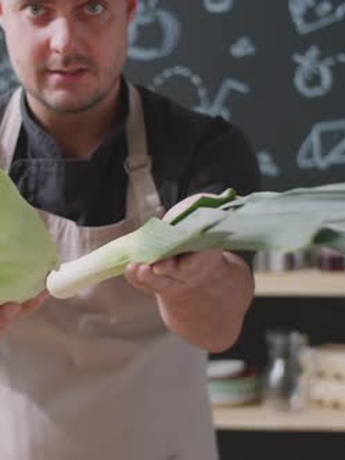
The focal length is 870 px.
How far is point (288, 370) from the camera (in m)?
2.686
